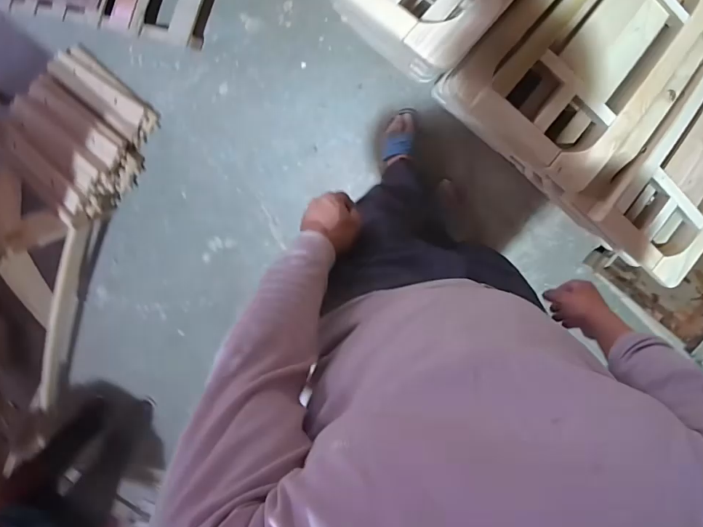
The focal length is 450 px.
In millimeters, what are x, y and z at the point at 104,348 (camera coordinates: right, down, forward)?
(-921, 343, 1462)

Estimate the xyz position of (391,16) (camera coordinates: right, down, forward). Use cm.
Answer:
(4.6, -33.4, 54.0)

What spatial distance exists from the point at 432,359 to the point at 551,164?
0.466 meters

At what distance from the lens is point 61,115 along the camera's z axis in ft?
3.679

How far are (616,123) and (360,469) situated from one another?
655 millimetres

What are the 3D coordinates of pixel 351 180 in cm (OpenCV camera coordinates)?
(0.0, -23.2, 124.3)

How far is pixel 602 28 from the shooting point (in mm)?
566

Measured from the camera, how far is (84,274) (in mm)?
1462

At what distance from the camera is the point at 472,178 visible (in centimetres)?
116.2

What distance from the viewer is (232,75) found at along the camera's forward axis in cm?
119.7

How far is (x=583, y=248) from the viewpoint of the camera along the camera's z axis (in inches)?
49.15

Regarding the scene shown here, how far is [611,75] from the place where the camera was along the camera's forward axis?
596 mm

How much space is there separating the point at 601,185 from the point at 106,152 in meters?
1.259

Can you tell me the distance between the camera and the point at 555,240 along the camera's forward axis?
48.15 inches

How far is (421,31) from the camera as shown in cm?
54.6
